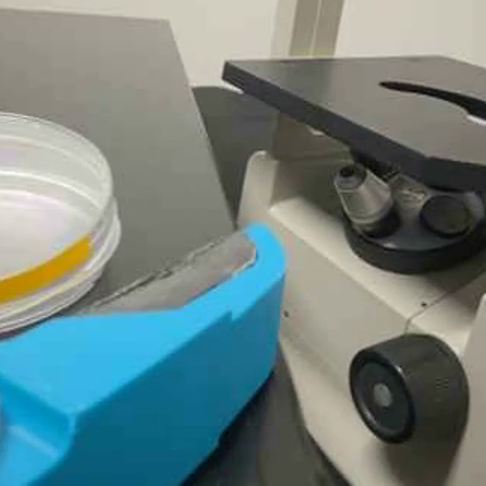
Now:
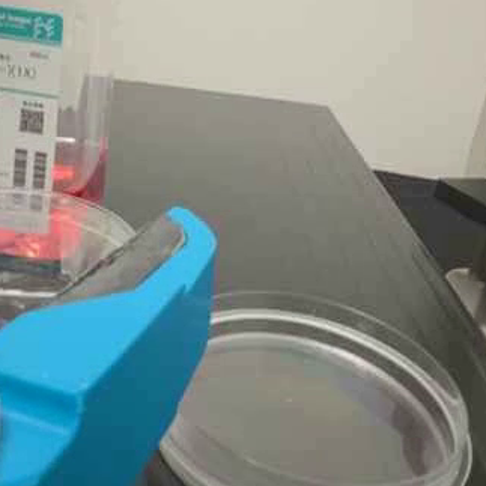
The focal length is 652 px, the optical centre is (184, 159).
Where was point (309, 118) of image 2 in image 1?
[140, 30]
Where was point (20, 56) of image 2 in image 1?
out of view
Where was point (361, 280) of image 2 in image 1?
[119, 152]
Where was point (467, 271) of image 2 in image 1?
[264, 153]
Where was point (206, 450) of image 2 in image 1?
out of view
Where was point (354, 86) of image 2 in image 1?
[216, 11]
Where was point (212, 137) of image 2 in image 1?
[24, 48]
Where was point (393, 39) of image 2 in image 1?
out of view
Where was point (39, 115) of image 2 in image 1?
out of view
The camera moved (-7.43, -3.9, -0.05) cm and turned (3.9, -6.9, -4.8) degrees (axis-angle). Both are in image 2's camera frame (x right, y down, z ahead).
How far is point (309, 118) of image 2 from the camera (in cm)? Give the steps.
Same point in image 1: (140, 30)
Lens distortion: small
Corrected for the turn = (140, 30) rotated by (-3.9, 6.9, 4.8) degrees = (228, 76)
Disparity in x = 228 - 309 = -81 px
Pixels from centre = 228 - 184 = 44 px
Depth = (focal length * move right - pixels from centre * move ahead) / disparity = (652 * (-7.43) - 44 * (-0.05)) / (-81) = (-4844.36 - (-2.2)) / (-81) = -4842.16 / (-81) = 59.8 cm
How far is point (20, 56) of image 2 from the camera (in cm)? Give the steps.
Same point in image 1: out of view, so can't triangulate
Depth by eye ≈ 25.0 cm
